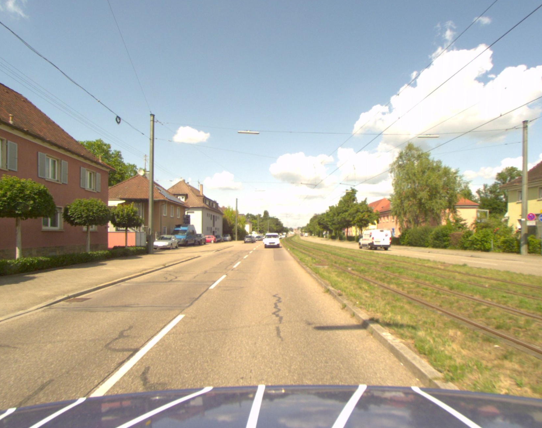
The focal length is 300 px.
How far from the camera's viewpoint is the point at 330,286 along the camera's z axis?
8183mm

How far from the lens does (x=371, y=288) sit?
843cm

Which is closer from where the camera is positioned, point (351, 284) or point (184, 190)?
point (351, 284)

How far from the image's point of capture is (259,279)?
1119 centimetres

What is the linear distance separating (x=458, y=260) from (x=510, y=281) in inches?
304

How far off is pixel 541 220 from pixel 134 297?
33.4m

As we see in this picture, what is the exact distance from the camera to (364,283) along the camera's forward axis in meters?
9.48

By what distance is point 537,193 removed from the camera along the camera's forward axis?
28.5 metres

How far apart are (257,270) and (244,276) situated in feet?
5.97

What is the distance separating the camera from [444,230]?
3544cm

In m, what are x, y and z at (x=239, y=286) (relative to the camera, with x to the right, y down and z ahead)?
(-1.05, 2.40, 9.57)

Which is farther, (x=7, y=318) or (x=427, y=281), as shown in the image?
(x=427, y=281)

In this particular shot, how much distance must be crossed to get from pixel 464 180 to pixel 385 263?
3552cm

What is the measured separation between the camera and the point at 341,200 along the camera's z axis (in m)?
77.8

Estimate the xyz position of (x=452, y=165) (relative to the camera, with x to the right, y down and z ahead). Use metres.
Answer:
(25.42, -6.60, 43.48)

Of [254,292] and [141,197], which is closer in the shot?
[254,292]

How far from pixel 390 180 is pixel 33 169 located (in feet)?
148

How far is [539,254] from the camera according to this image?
21.6 meters

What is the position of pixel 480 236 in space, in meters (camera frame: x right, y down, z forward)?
(20.34, 2.33, 29.79)

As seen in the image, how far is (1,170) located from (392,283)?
17.7 meters

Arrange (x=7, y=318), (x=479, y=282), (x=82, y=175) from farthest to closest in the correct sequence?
(x=82, y=175) → (x=479, y=282) → (x=7, y=318)

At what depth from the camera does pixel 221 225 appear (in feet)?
244

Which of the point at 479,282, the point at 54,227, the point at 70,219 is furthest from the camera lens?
the point at 54,227
